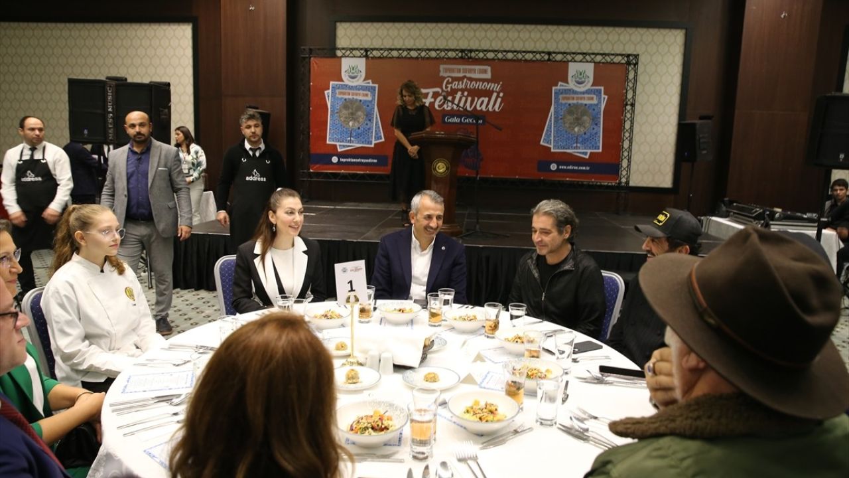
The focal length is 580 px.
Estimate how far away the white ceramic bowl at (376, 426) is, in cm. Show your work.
Edges: (336, 420), (408, 420)
Real size ≈ 19.8 cm
Size in the image = 408 − 336 = 72 px
Distance from the camera = focal length × real size / size in the image = 580 × 19.8 / 72 = 159.5 cm
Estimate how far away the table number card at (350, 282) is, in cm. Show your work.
Edges: (345, 262), (345, 304)
Real size ≈ 17.5 cm
Size in the image = 304 − 262 = 42 px
Distance from the camera = focal length × real size / size in the image = 580 × 17.5 / 42 = 241.7 cm
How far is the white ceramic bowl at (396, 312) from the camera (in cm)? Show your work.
Edges: (377, 308), (422, 309)
Real size ≈ 20.2 cm
Size in the image = √((422 − 377)² + (309 − 308)²) = 45 px
Distance from the camera = focal length × real size / size in the image = 580 × 20.2 / 45 = 260.4 cm
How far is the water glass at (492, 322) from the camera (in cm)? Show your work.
Edges: (492, 302), (492, 337)
Real size ≈ 15.0 cm
Size in the image = 337 − 302 = 35 px
Distance from the camera = focal length × real size / size in the image = 580 × 15.0 / 35 = 248.6 cm
